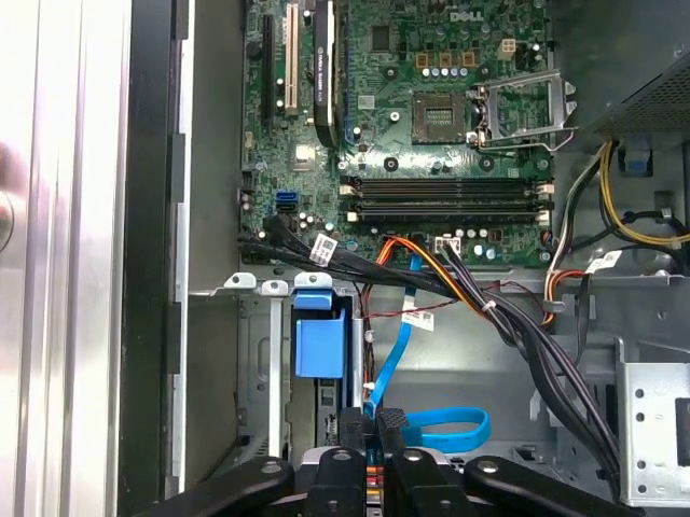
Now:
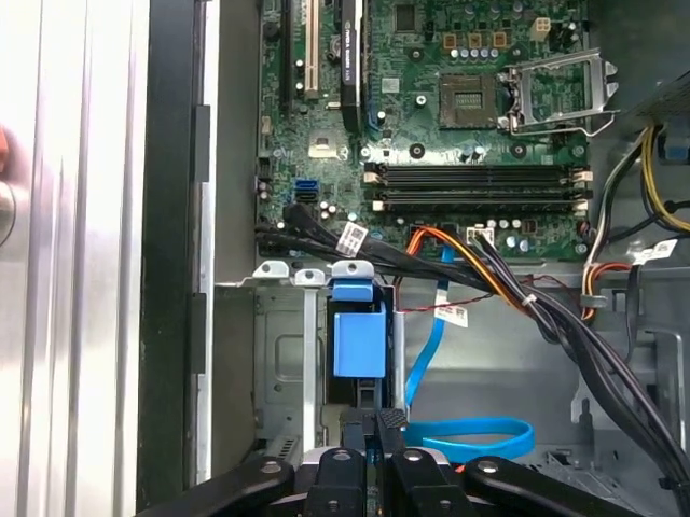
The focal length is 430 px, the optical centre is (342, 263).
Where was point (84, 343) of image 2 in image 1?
[79, 345]
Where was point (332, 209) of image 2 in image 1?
[310, 219]
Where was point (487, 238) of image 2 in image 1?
[454, 247]
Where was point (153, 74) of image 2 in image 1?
[133, 106]
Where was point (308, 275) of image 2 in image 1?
[274, 285]
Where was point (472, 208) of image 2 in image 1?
[442, 219]
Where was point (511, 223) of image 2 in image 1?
[478, 232]
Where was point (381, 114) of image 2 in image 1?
[356, 130]
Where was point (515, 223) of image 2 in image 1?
[482, 232]
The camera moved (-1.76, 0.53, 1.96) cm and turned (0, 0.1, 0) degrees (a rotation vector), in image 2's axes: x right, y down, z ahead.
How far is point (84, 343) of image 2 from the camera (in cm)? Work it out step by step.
In image 1: (79, 345)
Lens distortion: small
Without the rotation = (79, 345) rotated by (0, -0.1, 0) degrees = (78, 345)
Shift in x = 78 - 84 = -6 px, too small to triangulate
Estimated depth ≈ 34.7 cm
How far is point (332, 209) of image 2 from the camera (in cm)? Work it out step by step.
In image 1: (310, 219)
Lens distortion: small
Without the rotation = (310, 219) rotated by (0, -0.1, 0) degrees = (309, 219)
Shift in x = 309 - 332 = -23 px
Pixels from centre = 309 - 342 = -33 px
Depth = (focal length * move right - pixels from centre * move ahead) / shift = (430 * (-1.76) - (-33) * 1.96) / (-23) = (-756.8 - (-64.68)) / (-23) = -692.12 / (-23) = 30.1 cm
